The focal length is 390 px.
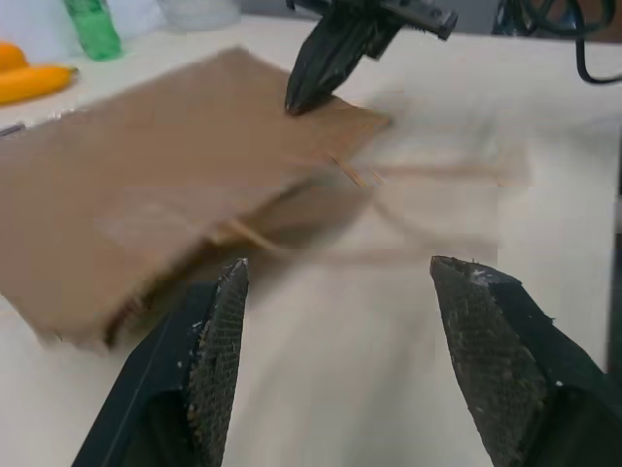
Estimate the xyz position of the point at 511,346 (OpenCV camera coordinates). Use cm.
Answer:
(3.5, 1.9, 6.5)

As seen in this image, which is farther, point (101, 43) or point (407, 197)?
point (101, 43)

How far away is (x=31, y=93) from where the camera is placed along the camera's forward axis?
50.3 centimetres

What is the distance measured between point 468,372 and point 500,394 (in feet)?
0.038

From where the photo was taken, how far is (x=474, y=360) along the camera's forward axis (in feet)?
0.256

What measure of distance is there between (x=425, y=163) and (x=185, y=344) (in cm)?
28.1

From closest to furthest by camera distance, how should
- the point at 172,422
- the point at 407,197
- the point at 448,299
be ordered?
the point at 172,422
the point at 448,299
the point at 407,197

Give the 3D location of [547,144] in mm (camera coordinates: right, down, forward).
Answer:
(203, -78, 322)

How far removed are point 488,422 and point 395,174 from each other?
24.6 centimetres

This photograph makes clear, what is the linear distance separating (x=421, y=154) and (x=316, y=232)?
0.129 meters

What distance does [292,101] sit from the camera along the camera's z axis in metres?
0.239

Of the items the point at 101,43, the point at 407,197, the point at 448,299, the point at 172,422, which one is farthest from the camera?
the point at 101,43

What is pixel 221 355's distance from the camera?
0.075 meters

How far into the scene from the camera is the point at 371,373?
0.582 feet

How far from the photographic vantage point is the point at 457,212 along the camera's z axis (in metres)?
0.265

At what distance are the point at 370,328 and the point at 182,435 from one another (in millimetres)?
146

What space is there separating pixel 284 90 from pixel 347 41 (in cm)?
5.3

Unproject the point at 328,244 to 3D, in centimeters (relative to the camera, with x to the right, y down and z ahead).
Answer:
(1.3, 0.6, 24.7)

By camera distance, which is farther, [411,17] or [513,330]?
[411,17]

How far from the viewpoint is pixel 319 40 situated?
0.233 meters

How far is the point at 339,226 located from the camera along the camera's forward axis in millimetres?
259

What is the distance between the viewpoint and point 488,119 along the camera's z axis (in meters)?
0.361

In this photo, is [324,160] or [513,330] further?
[324,160]
